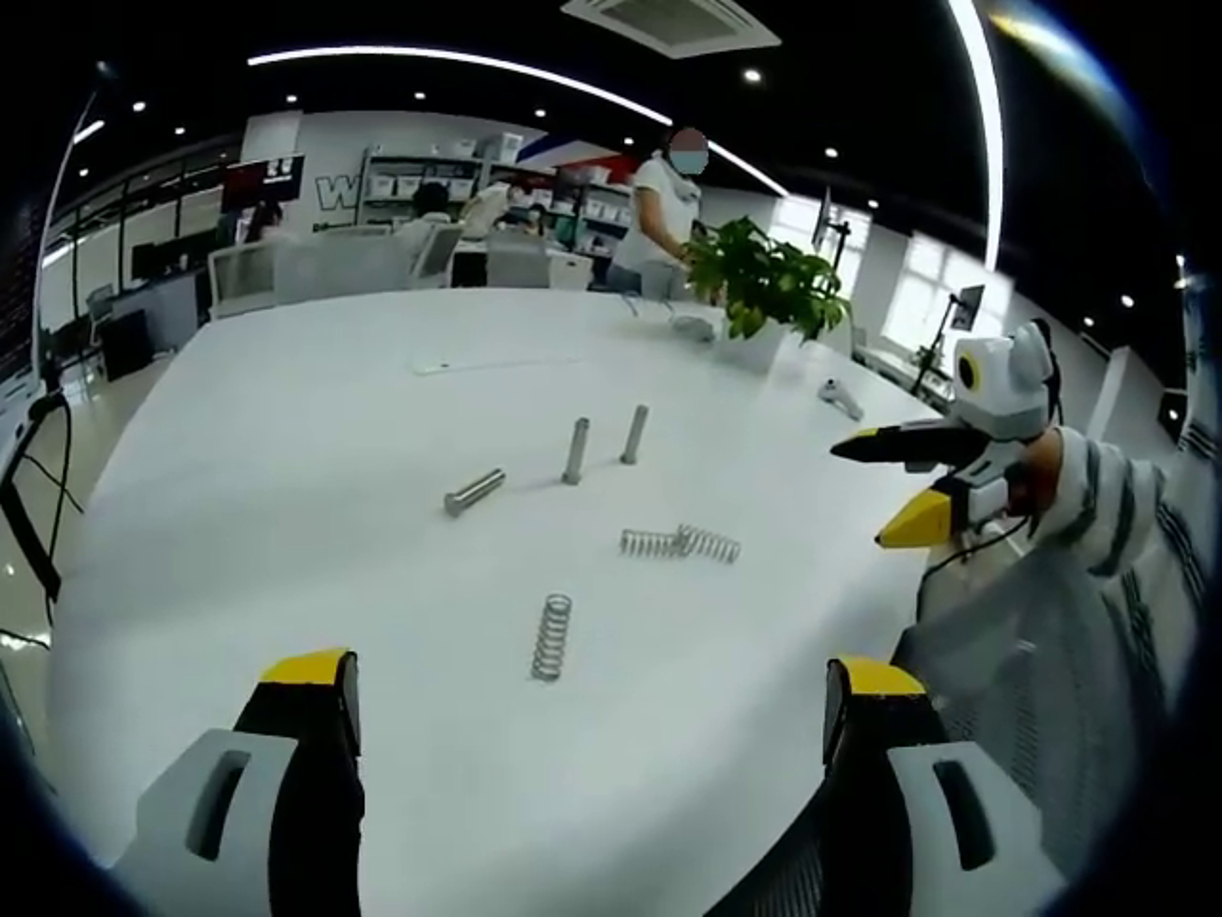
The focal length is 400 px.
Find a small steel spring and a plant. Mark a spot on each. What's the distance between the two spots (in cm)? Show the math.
Small steel spring: pixel (634, 543), depth ≈ 30.1 cm
Plant: pixel (766, 277), depth ≈ 71.5 cm
Difference across the image ≈ 55.7 cm
Depth difference = 71.5 - 30.1 = 41.4 cm
Straight-line distance = √(difference across the image² + depth difference²) = √(55.7² + 41.4²) = 69.4 cm
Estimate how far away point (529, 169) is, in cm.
464.2
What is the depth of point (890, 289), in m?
4.173
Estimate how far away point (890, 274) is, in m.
4.110
